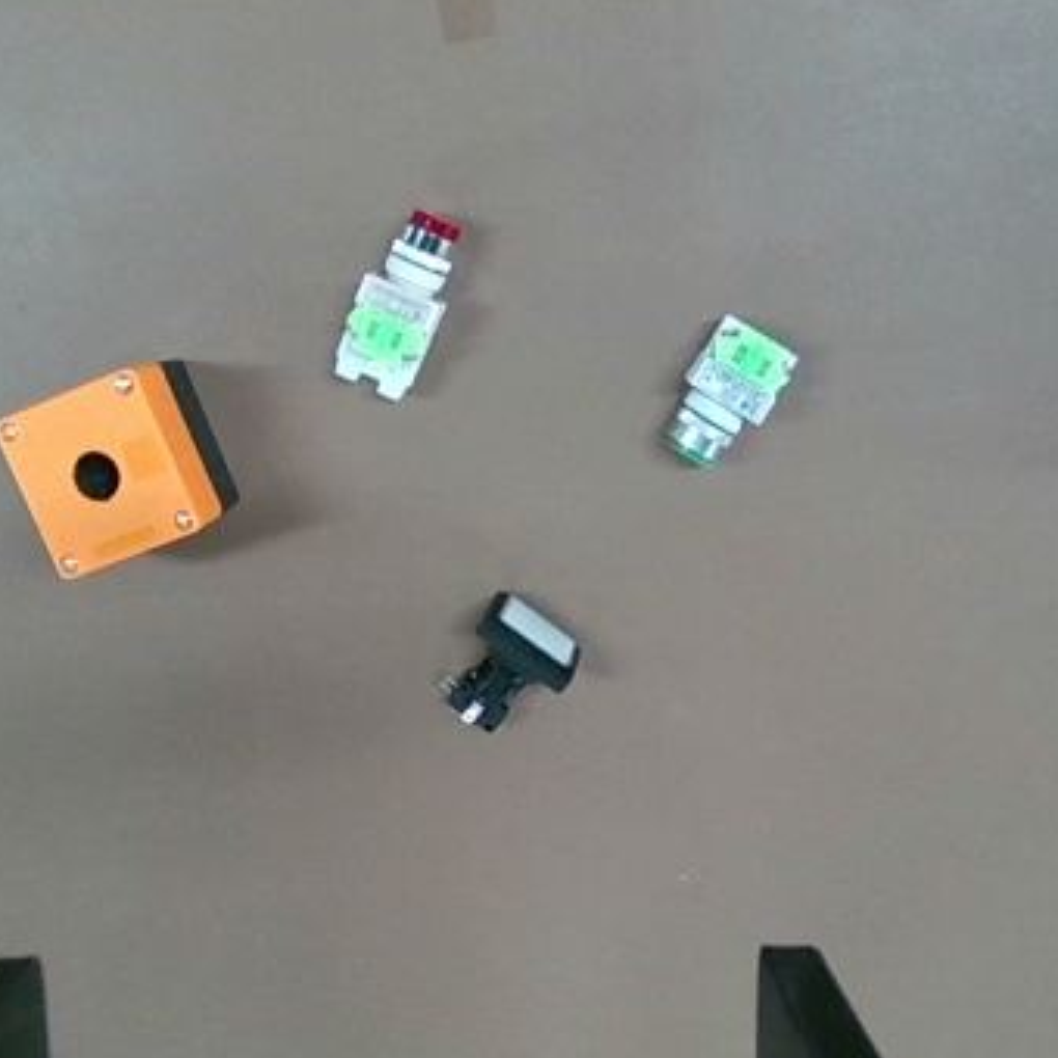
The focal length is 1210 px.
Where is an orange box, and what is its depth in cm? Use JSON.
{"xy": [119, 471], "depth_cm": 53.8}
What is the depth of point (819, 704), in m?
0.589
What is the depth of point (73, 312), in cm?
57.6
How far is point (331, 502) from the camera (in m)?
0.586
